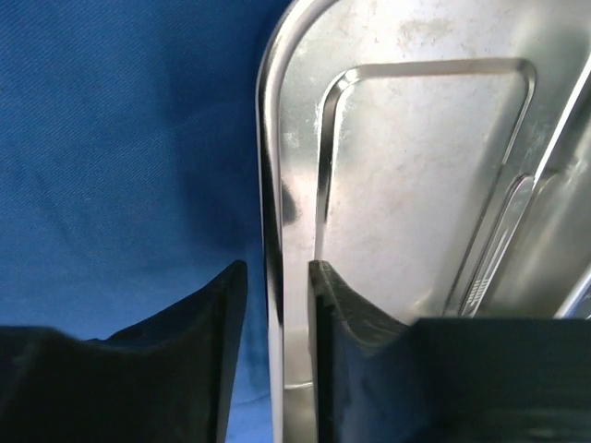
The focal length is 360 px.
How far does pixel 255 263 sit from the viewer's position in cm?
16.3

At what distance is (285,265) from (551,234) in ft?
0.49

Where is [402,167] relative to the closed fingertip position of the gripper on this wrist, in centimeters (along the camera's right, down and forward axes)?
(5.3, -4.1, 0.3)

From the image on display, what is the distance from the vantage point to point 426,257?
0.632 ft

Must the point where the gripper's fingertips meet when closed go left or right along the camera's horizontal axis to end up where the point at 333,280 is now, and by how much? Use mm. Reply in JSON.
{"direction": "right", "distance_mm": 20}

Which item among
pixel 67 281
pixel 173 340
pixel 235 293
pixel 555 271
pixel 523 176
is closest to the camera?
pixel 173 340

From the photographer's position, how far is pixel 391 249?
18.1 centimetres

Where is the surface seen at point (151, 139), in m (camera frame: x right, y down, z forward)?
(-0.047, -0.028, 0.118)

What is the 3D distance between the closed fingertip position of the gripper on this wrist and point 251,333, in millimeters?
59

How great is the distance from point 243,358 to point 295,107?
14.1 centimetres

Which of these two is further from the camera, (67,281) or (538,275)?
(538,275)

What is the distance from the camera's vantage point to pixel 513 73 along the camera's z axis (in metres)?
0.14

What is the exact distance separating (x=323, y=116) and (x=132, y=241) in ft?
0.28

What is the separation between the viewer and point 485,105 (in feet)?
0.48

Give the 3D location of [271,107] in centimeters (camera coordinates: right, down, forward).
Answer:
(-0.8, -3.7, 11.5)

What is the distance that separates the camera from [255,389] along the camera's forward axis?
0.729 ft

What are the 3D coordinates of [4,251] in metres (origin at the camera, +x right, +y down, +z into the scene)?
(-0.102, 0.009, 0.125)

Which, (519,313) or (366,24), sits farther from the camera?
(519,313)

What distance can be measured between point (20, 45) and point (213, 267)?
9.8 cm

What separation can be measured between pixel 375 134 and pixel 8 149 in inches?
4.76

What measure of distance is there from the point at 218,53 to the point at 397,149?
0.253 ft

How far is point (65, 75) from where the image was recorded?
0.10m

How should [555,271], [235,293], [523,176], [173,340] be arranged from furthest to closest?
[555,271] → [523,176] → [235,293] → [173,340]

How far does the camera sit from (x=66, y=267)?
136mm

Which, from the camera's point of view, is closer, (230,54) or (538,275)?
(230,54)

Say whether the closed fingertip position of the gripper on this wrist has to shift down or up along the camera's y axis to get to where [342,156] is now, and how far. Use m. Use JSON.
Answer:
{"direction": "up", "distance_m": 0.043}

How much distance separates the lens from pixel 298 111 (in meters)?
0.12
